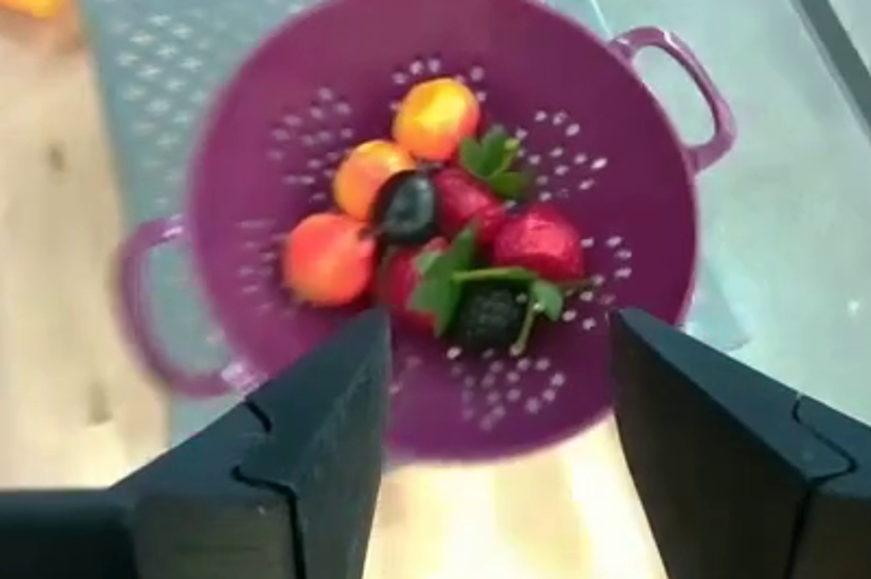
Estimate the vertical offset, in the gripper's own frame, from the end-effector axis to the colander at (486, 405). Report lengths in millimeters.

Down by 67 mm.

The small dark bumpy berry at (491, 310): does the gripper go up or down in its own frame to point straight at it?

Down.

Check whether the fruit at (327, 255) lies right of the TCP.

No.

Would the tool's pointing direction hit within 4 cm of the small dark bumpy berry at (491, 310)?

No.

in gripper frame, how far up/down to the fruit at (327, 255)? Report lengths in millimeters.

Down by 32 mm.

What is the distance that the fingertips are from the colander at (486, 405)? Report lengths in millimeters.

~106 mm.

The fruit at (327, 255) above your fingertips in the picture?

Yes.

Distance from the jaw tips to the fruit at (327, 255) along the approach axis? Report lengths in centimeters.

~11.3 cm.

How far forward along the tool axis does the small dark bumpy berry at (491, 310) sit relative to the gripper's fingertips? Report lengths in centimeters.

~11.3 cm.

